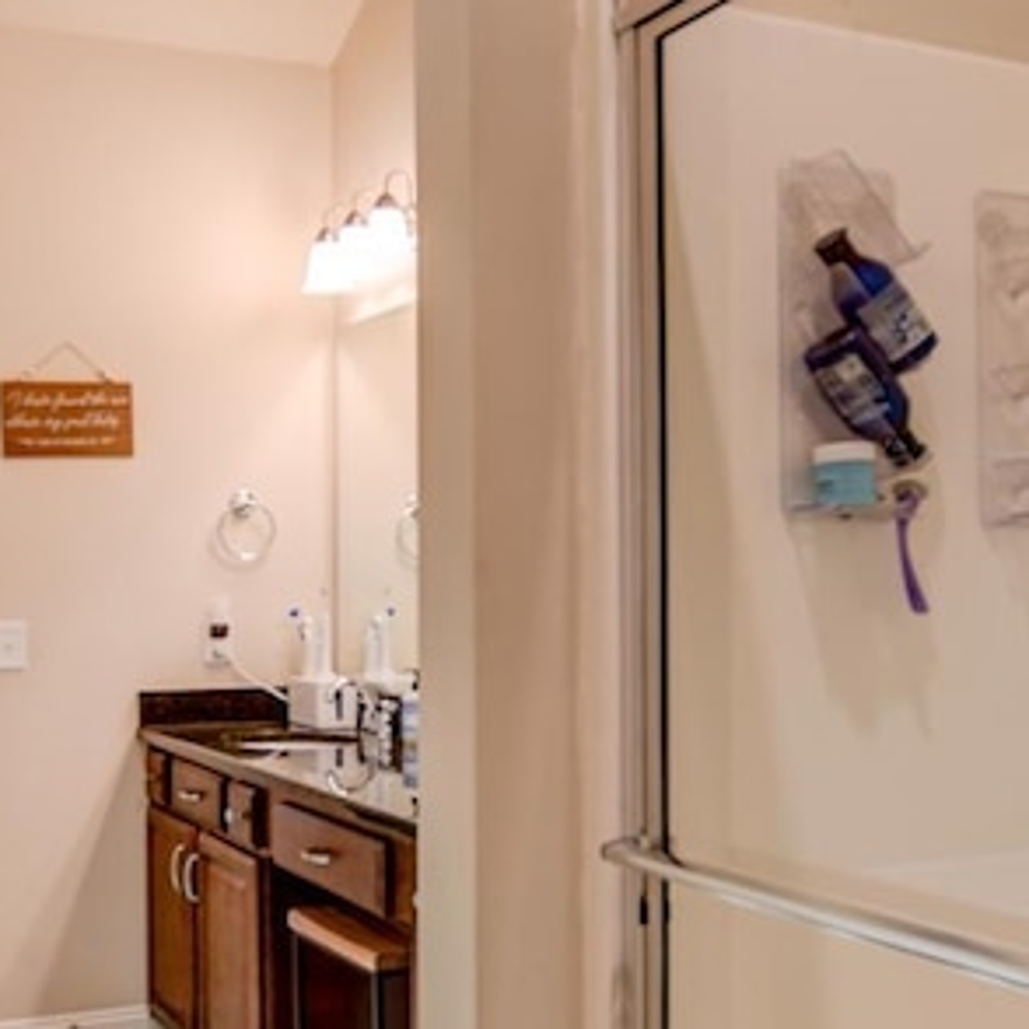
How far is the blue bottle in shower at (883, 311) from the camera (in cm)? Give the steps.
Opposite edges: (821, 236), (921, 366)
Actual size ≈ 19.9 cm
Size in pixels = √((921 − 821)² + (366 − 236)²) = 164 px
Focal length ≈ 1610 px
Depth = focal length × actual size / size in pixels = 1610 × 19.9 / 164 = 195.4 cm
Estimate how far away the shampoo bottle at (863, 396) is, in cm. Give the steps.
Opposite edges: (825, 336), (907, 466)
Actual size ≈ 18.6 cm
Size in pixels = √((907 − 825)² + (466 − 336)²) = 154 px
Depth = focal length × actual size / size in pixels = 1610 × 18.6 / 154 = 194.5 cm
